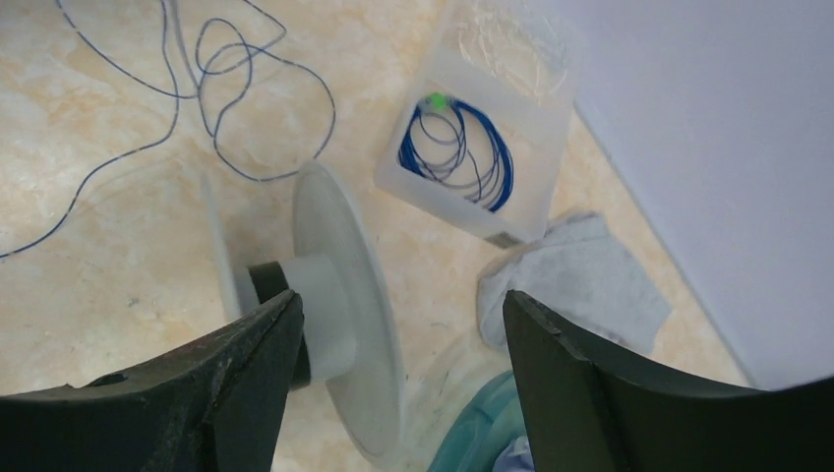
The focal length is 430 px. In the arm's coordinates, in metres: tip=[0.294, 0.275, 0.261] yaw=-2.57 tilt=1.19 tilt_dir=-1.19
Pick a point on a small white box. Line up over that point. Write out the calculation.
Small white box: at (499, 64)
Where the gripper would land: (328, 321)
Error right in the picture ≈ 0.220 m
Error up in the picture ≈ 0.328 m
Picture right, in the arm's axes = (cos(yaw), sin(yaw)) = (cos(-2.57), sin(-2.57)) = (-0.841, -0.541)
Picture up, in the arm's axes = (-sin(yaw), cos(yaw)) = (0.541, -0.841)
Move = error right · picture right + error up · picture up = 0.220 · (-0.841, -0.541) + 0.328 · (0.541, -0.841) = (-0.008, -0.395) m
Goal = tip + move = (0.294, 0.275) + (-0.008, -0.395) = (0.286, -0.120) m
Distance to move = √((-0.008)² + (-0.395)²) = 0.395 m
Already lined up (within 0.02 m)? 0.395 ≥ 0.02, so no
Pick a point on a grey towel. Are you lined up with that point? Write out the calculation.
Grey towel: at (577, 270)
Where the gripper would land: (328, 321)
Error right in the picture ≈ 0.288 m
Error up in the picture ≈ 0.073 m
Picture right, in the arm's axes = (cos(yaw), sin(yaw)) = (cos(-2.57), sin(-2.57)) = (-0.841, -0.541)
Picture up, in the arm's axes = (-sin(yaw), cos(yaw)) = (0.541, -0.841)
Move = error right · picture right + error up · picture up = 0.288 · (-0.841, -0.541) + 0.073 · (0.541, -0.841) = (-0.203, -0.217) m
Goal = tip + move = (0.294, 0.275) + (-0.203, -0.217) = (0.091, 0.058) m
Distance to move = √((-0.203)² + (-0.217)²) = 0.297 m
Lined up (within 0.02 m)? 0.297 ≥ 0.02, so no
